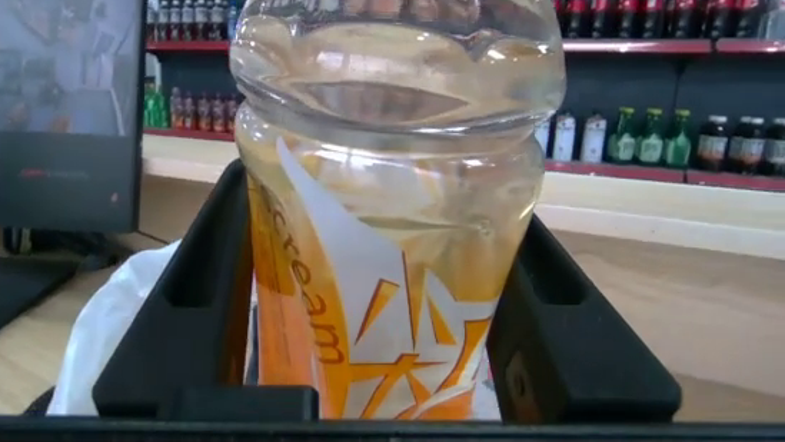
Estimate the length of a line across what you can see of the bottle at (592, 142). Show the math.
Physical size ≈ 17.4 cm
Opposite edges: (590, 162), (597, 113)
Size in pixels = sqrt((597 - 590)^2 + (162 - 113)^2) = 49 px
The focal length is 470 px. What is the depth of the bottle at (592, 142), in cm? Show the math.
Distance = focal length * physical size / size in pixels = 470 * 17.4 / 49 = 166.9 cm
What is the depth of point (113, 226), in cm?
44.2
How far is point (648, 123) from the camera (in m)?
1.607
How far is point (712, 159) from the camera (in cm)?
150.2
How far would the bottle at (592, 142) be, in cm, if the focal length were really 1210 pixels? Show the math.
Distance = focal length * physical size / size in pixels = 1210 * 17.4 / 49 = 429.7 cm
